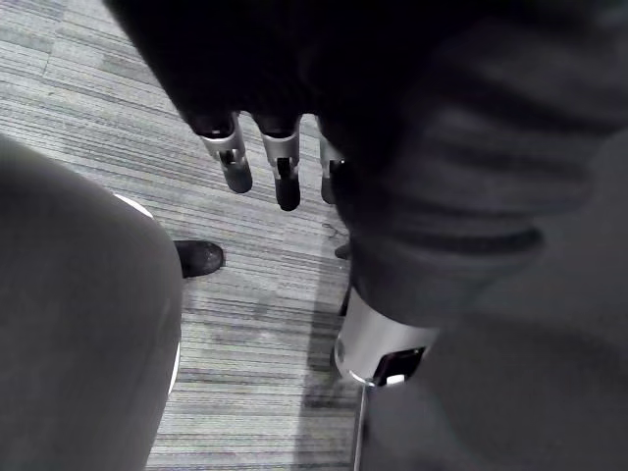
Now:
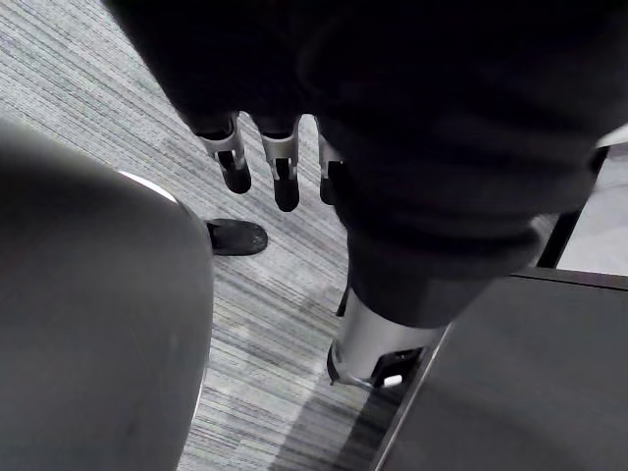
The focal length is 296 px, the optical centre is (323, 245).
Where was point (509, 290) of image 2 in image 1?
hidden
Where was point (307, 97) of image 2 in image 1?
on the gripper
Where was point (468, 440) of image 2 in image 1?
[420, 387]
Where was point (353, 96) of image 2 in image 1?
on the gripper
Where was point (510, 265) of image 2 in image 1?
on the gripper
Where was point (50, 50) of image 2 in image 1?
out of view
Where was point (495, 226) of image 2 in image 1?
on the gripper
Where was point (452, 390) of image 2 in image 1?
hidden
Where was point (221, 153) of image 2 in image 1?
on the gripper
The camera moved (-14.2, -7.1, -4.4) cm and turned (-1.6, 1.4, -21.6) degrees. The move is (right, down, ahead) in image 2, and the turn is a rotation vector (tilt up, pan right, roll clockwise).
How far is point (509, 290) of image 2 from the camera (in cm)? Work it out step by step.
In image 1: hidden, so can't triangulate
Depth ≈ 41.3 cm
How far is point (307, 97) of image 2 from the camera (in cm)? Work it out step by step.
In image 1: it moves with the camera, so can't triangulate
Depth ≈ 7.8 cm
